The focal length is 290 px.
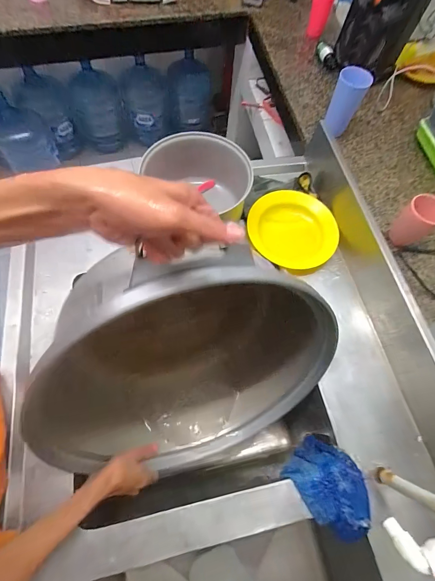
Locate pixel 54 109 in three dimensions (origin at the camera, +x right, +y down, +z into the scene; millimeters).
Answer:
(-851, -941, 1519)

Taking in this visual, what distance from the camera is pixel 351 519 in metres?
0.457

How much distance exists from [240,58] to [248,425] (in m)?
1.570

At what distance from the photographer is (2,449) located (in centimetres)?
43.8

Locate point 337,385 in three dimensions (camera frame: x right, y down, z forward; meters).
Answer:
(0.250, 0.197, 0.605)

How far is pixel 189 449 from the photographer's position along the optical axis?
0.608 meters

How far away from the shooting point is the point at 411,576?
0.456 meters

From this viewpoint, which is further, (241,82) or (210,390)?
(241,82)

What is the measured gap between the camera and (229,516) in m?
0.467

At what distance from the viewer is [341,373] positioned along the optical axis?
0.608m

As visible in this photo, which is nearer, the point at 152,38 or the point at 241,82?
the point at 152,38

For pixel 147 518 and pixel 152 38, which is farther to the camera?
pixel 152 38

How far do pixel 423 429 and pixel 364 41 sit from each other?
1.073 m

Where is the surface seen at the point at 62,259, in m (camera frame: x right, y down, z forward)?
(-0.343, -0.068, 0.645)

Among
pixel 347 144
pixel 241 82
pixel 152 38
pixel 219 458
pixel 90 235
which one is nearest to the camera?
pixel 90 235

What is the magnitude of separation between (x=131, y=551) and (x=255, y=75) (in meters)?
1.638

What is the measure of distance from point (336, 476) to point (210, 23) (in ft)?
5.293

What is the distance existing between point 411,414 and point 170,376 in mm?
473

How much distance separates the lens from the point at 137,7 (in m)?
1.091

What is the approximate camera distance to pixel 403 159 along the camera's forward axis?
2.696 feet

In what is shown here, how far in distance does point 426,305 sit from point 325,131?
502 millimetres

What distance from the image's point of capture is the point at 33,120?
154.8cm

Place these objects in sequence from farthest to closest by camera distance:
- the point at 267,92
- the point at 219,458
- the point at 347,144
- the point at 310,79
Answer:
the point at 267,92
the point at 310,79
the point at 347,144
the point at 219,458
